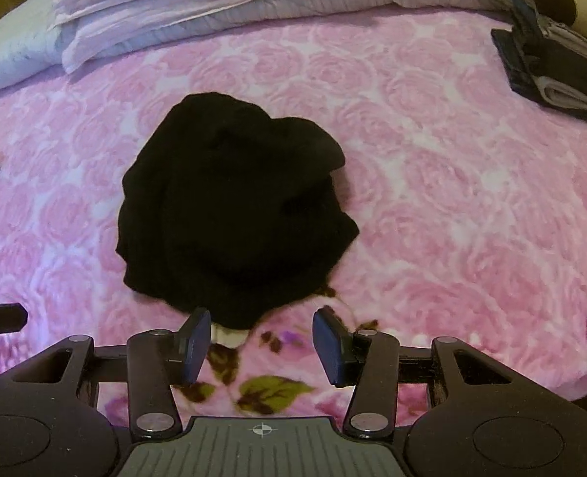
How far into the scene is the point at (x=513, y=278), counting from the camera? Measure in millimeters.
411 mm.
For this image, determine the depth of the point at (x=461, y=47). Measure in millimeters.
649 mm.
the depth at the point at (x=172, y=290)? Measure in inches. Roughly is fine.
17 in.
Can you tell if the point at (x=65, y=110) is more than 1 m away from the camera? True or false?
False.
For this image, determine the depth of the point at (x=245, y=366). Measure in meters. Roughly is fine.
0.39 m.
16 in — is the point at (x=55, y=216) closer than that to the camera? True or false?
False.
